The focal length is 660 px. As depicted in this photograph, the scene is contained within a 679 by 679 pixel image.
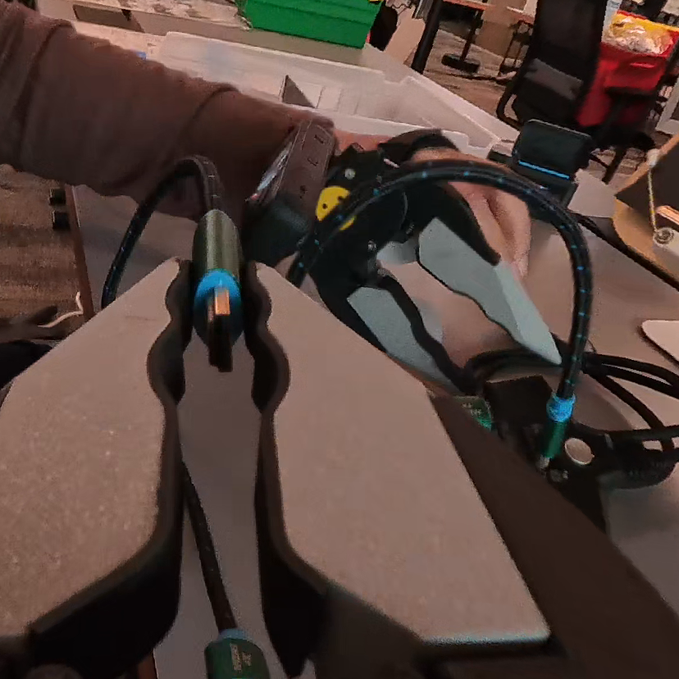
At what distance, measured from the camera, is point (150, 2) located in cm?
135.1

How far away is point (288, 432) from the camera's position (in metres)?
0.091

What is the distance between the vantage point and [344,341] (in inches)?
4.30

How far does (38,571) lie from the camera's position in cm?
6.6

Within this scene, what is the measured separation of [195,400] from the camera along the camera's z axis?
357 mm

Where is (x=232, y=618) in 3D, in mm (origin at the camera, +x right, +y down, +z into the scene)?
(-44, 108, 255)

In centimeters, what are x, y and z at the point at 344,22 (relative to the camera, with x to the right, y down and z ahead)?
(-0.5, -68.7, 144.1)

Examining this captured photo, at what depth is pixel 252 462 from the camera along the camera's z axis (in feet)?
1.091

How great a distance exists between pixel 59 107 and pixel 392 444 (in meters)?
0.370

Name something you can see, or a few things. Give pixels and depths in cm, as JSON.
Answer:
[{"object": "switch", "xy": [509, 394], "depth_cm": 37.1}, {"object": "green box", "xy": [303, 11], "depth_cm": 140.1}]

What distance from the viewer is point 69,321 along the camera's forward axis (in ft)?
4.762

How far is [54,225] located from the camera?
1.953m
